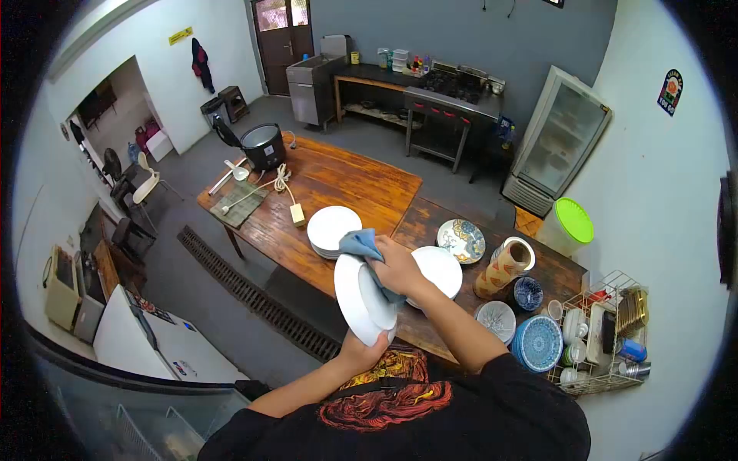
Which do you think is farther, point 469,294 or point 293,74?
point 293,74

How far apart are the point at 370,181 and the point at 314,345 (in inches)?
45.07

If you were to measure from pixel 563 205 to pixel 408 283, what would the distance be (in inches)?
45.66

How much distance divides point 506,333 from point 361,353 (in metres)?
0.669

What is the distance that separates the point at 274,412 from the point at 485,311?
2.581ft

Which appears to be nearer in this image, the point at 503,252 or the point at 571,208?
the point at 503,252

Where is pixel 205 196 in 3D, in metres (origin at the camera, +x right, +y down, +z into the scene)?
(-1.083, -0.205, 1.212)

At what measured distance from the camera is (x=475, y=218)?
117.3cm

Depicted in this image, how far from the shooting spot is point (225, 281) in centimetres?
169.9

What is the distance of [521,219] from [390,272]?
1.188 meters

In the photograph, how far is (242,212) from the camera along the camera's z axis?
110.2 centimetres

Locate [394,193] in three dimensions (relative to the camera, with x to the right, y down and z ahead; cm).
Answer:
(10.1, -18.6, 124.1)

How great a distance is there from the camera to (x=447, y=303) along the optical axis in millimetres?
413

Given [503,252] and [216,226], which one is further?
[216,226]

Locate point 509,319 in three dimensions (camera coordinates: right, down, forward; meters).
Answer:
(0.524, 0.354, 0.775)

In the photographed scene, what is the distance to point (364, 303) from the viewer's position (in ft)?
1.367

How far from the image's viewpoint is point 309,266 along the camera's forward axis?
95.5 centimetres

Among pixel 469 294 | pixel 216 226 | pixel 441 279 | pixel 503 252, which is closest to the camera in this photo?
pixel 503 252

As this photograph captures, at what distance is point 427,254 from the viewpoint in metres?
0.867

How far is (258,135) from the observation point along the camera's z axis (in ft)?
3.975

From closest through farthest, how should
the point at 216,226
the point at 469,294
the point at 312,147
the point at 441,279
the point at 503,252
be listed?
the point at 503,252 → the point at 441,279 → the point at 469,294 → the point at 312,147 → the point at 216,226

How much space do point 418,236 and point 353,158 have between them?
0.661 m

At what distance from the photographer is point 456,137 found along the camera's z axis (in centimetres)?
215.2
